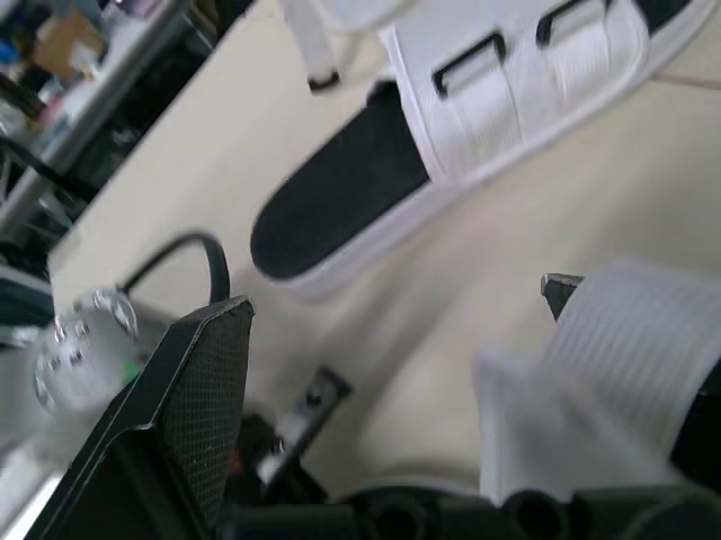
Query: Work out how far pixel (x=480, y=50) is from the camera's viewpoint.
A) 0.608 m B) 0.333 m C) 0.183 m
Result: C
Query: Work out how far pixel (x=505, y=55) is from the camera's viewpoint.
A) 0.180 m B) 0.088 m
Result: A
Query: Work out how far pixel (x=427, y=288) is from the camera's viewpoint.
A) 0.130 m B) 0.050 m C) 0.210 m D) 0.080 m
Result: C
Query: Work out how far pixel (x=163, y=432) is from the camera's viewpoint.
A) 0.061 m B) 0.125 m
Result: A
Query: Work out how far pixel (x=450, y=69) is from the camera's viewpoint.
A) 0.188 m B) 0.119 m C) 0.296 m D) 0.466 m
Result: A
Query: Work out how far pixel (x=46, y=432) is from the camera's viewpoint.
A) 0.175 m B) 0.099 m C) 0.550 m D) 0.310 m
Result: A
